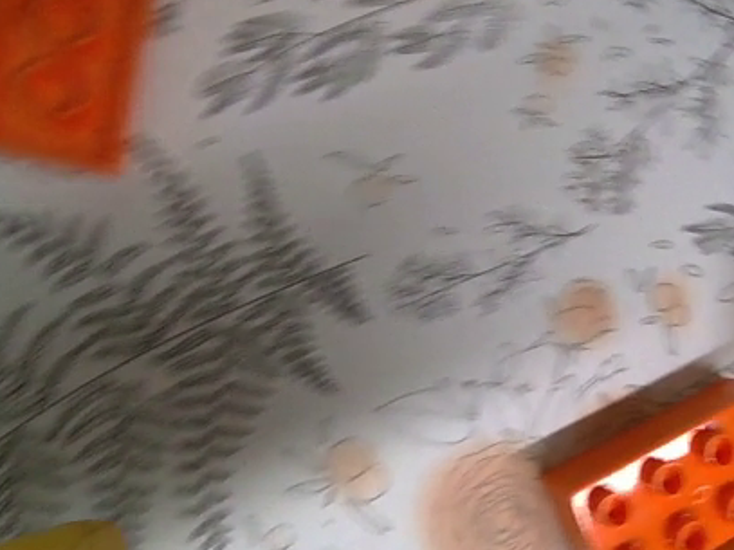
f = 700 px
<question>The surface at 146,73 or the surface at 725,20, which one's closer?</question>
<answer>The surface at 146,73.</answer>
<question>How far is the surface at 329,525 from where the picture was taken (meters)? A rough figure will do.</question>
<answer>Approximately 0.17m.</answer>
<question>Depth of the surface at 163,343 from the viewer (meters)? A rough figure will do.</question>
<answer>Approximately 0.17m.</answer>
